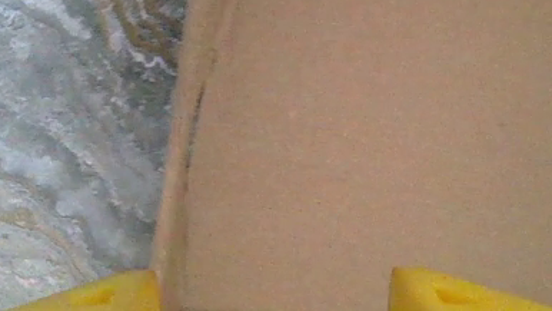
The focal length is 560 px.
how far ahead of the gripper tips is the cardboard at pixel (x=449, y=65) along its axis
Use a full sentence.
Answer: The fingertips would draw even with the cardboard at pixel (x=449, y=65) after a forward move of 12.7 cm.
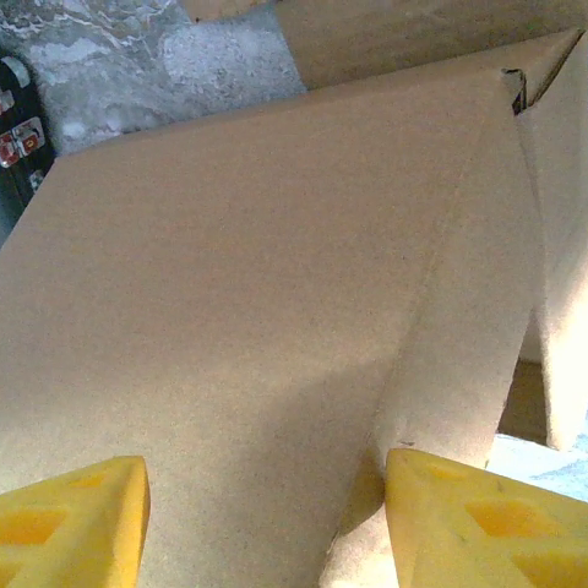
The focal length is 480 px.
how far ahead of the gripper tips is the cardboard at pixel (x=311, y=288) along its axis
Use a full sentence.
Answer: The fingertips would draw even with the cardboard at pixel (x=311, y=288) after a forward move of 4.1 cm.
